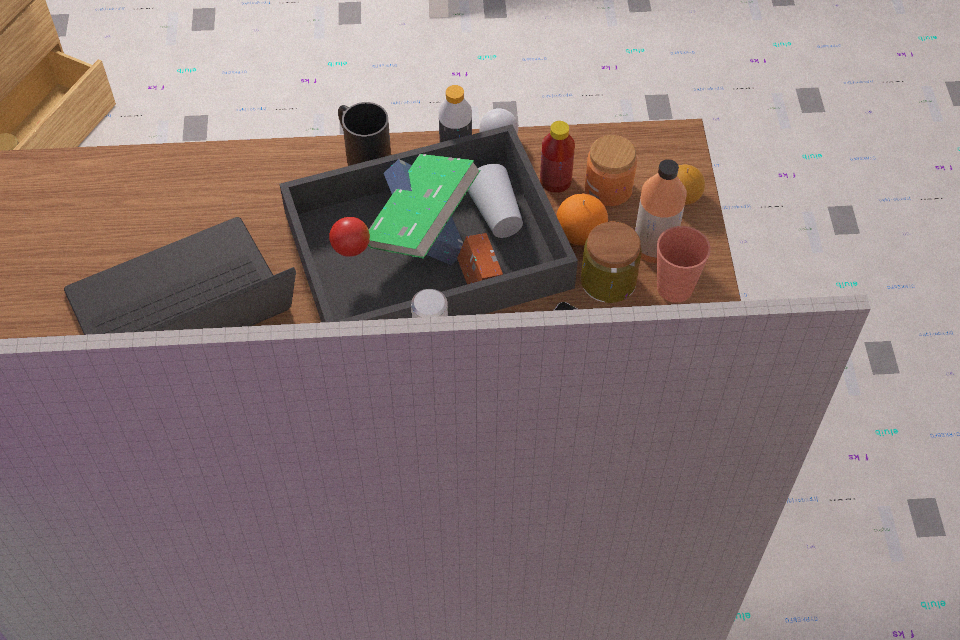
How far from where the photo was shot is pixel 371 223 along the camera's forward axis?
218.0cm

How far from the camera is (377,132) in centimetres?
216.3

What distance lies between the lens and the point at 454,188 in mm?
2051

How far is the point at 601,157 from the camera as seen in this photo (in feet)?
7.016

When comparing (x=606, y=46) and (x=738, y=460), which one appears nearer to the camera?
(x=738, y=460)

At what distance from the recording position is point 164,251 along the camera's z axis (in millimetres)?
2135

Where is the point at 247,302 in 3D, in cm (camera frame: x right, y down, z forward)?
(-34.0, -2.6, 193.4)

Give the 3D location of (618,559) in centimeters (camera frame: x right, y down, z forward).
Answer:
(21.6, 37.4, 206.3)

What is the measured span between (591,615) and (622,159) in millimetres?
773

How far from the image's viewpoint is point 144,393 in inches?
61.73

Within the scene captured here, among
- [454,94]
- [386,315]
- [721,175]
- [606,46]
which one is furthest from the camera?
[606,46]

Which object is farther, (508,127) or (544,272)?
(508,127)

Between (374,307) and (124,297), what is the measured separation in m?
0.395

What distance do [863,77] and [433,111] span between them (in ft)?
3.629

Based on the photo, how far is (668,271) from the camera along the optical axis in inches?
79.67

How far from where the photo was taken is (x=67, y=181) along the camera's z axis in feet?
7.324

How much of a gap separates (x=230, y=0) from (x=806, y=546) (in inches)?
81.16

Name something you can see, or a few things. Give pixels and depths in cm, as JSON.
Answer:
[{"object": "laptop", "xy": [185, 286], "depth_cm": 209.6}, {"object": "cup", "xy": [496, 200], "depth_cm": 212.4}]
